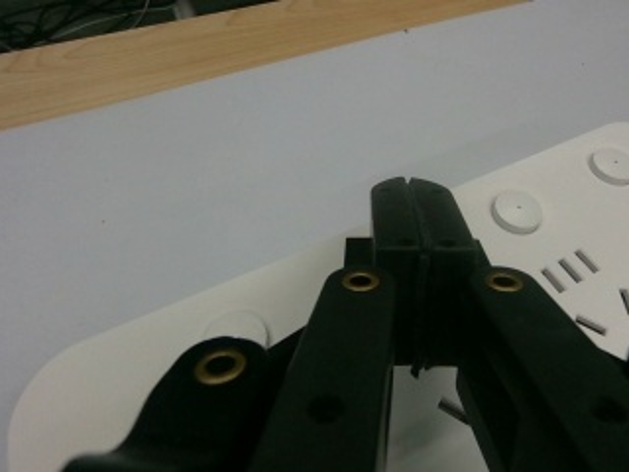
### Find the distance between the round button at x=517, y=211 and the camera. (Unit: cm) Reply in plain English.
Along the camera's viewing axis, the round button at x=517, y=211 is 12.6cm out.

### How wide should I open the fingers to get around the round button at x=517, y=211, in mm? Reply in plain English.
The physical width of the round button at x=517, y=211 comes out to 15mm.

